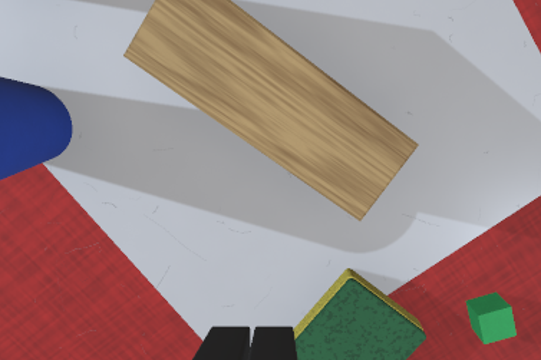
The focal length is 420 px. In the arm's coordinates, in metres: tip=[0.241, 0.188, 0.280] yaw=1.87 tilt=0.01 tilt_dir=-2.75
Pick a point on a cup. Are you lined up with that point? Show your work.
Cup: at (3, 128)
Going straight down, the gripper lands at: (289, 179)
Error right in the picture ~ -0.132 m
Error up in the picture ~ 0.034 m
Picture right, in the arm's axes = (cos(yaw), sin(yaw)) = (cos(1.87), sin(1.87)) = (-0.295, 0.956)
Picture up, in the arm's axes = (-sin(yaw), cos(yaw)) = (-0.956, -0.295)
Move = error right * picture right + error up * picture up = -0.132 * (-0.295, 0.956) + 0.034 * (-0.956, -0.295) = (0.006, -0.136) m
New position = tip + move = (0.241, 0.188) + (0.006, -0.136) = (0.247, 0.052) m
Length of the move = sqrt(0.006**2 + (-0.136)**2) = 0.136 m
Lined up (within 0.02 m)? 0.136 >= 0.02, so no
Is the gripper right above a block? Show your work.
Block: at (267, 93)
Going straight down, the gripper lands at: (289, 179)
Error right in the picture ~ -0.008 m
Error up in the picture ~ 0.054 m
Picture right, in the arm's axes = (cos(yaw), sin(yaw)) = (cos(1.87), sin(1.87)) = (-0.295, 0.956)
Picture up, in the arm's axes = (-sin(yaw), cos(yaw)) = (-0.956, -0.295)
Move = error right * picture right + error up * picture up = -0.008 * (-0.295, 0.956) + 0.054 * (-0.956, -0.295) = (-0.049, -0.024) m
New position = tip + move = (0.241, 0.188) + (-0.049, -0.024) = (0.192, 0.164) m
Length of the move = sqrt((-0.049)**2 + (-0.024)**2) = 0.055 m
Lined up (within 0.02 m)? 0.055 >= 0.02, so no
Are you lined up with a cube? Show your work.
Cube: at (491, 317)
Going straight down, the gripper lands at: (289, 179)
Error right in the picture ~ 0.142 m
Error up in the picture ~ -0.090 m
Picture right, in the arm's axes = (cos(yaw), sin(yaw)) = (cos(1.87), sin(1.87)) = (-0.295, 0.956)
Picture up, in the arm's axes = (-sin(yaw), cos(yaw)) = (-0.956, -0.295)
Move = error right * picture right + error up * picture up = 0.142 * (-0.295, 0.956) + (-0.090) * (-0.956, -0.295) = (0.044, 0.162) m
New position = tip + move = (0.241, 0.188) + (0.044, 0.162) = (0.285, 0.350) m
Length of the move = sqrt(0.044**2 + 0.162**2) = 0.168 m
Lined up (within 0.02 m)? 0.168 >= 0.02, so no
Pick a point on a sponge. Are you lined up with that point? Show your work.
Sponge: at (350, 349)
Going straight down, the gripper lands at: (289, 179)
Error right in the picture ~ 0.045 m
Error up in the picture ~ -0.114 m
Picture right, in the arm's axes = (cos(yaw), sin(yaw)) = (cos(1.87), sin(1.87)) = (-0.295, 0.956)
Picture up, in the arm's axes = (-sin(yaw), cos(yaw)) = (-0.956, -0.295)
Move = error right * picture right + error up * picture up = 0.045 * (-0.295, 0.956) + (-0.114) * (-0.956, -0.295) = (0.096, 0.077) m
New position = tip + move = (0.241, 0.188) + (0.096, 0.077) = (0.337, 0.265) m
Length of the move = sqrt(0.096**2 + 0.077**2) = 0.123 m
Lined up (within 0.02 m)? 0.123 >= 0.02, so no
